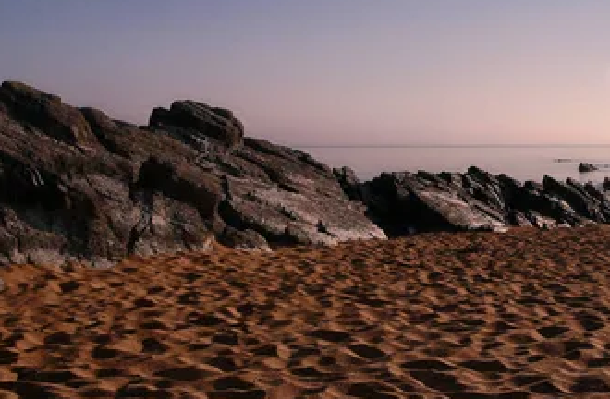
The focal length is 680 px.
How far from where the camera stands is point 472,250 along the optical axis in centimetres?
1252

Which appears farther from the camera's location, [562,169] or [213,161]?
[562,169]

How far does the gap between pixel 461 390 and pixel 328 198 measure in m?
9.84

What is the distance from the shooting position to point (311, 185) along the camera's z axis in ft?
49.2

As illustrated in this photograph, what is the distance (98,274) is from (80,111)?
429 cm

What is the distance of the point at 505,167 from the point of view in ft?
209

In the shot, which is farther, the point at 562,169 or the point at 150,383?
the point at 562,169

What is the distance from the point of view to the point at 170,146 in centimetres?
1375

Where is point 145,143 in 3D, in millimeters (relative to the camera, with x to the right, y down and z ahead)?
(-2938, -1064, 13070)

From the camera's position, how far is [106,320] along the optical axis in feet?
23.1

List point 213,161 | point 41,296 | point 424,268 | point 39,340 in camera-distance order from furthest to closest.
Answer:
point 213,161 → point 424,268 → point 41,296 → point 39,340

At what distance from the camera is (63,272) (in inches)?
359

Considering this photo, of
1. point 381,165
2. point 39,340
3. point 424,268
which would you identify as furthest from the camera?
point 381,165

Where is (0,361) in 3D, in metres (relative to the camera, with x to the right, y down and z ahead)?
(-2.35, 1.26, 5.75)

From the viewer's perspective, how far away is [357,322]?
6.94 meters

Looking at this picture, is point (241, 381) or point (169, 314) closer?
point (241, 381)

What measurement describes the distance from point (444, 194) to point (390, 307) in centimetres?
990

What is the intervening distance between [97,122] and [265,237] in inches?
143

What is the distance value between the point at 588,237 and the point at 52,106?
35.8 ft

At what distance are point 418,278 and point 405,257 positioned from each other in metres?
1.87

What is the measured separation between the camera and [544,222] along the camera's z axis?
1798 cm

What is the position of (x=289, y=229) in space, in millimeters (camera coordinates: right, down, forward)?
(-261, 551, 12598)

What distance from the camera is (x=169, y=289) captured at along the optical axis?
27.9 feet
